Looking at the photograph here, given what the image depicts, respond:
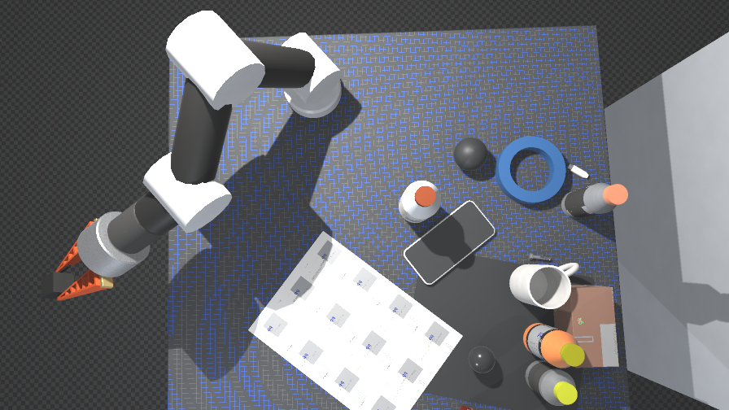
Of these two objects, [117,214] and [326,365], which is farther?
[326,365]

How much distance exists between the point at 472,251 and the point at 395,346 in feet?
0.682

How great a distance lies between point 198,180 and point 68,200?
136.4 centimetres

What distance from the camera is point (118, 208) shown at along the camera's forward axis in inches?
67.28

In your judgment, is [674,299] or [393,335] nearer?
[393,335]

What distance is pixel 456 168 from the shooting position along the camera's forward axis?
87.7 centimetres

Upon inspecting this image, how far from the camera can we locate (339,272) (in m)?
0.858

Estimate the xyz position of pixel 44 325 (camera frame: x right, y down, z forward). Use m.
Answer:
(-1.067, 0.403, 1.668)

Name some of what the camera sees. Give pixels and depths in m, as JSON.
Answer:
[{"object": "cube", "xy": [55, 284], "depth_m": 0.740}, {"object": "ball", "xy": [470, 154], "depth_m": 0.823}, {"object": "mug", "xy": [543, 284], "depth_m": 0.852}, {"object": "phone", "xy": [449, 242], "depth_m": 0.855}]

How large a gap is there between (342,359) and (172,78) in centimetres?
57.6

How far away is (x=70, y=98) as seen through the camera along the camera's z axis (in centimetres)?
174.9

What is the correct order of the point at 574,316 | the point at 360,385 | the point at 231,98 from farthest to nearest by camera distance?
the point at 360,385, the point at 574,316, the point at 231,98

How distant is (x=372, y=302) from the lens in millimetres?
852

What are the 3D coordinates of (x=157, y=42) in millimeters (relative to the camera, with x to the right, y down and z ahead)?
(-732, -574, 1770)

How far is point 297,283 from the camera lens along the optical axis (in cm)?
85.6

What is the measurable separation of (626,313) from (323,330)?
0.983 m

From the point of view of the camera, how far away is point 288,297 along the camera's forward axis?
33.59 inches

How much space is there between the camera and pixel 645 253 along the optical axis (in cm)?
129.7
